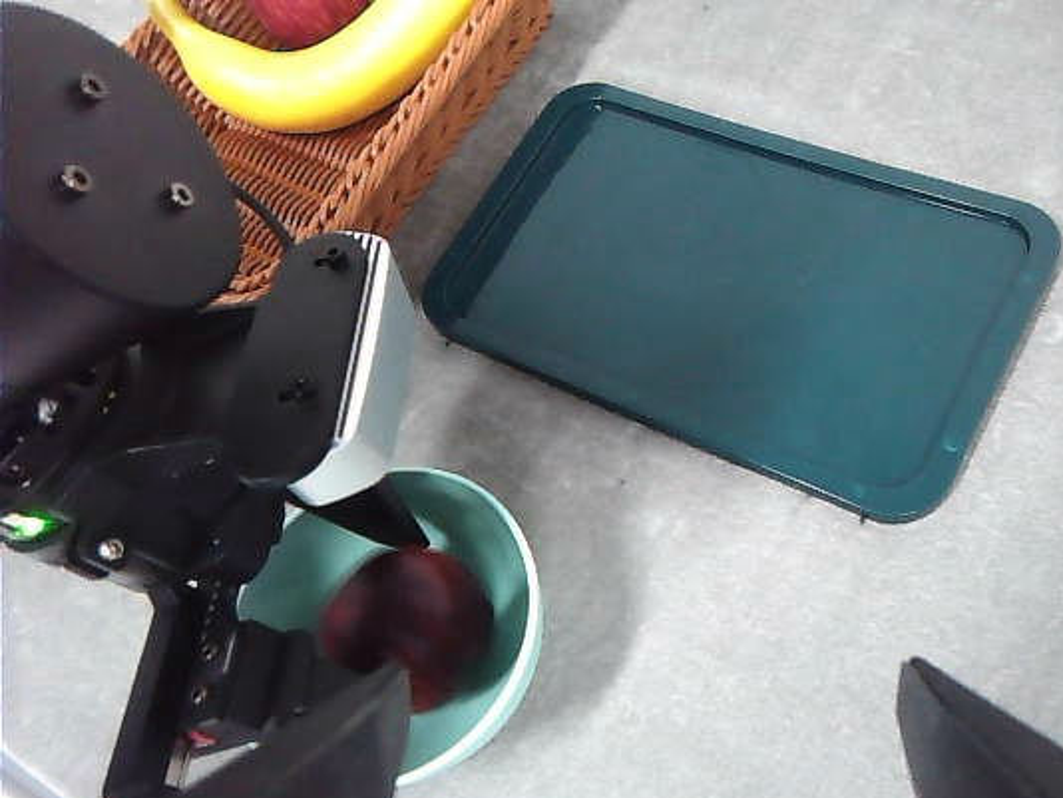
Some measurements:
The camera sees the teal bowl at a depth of 365 millimeters.
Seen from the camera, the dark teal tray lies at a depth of 404 millimeters.
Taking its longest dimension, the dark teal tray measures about 268 millimeters.
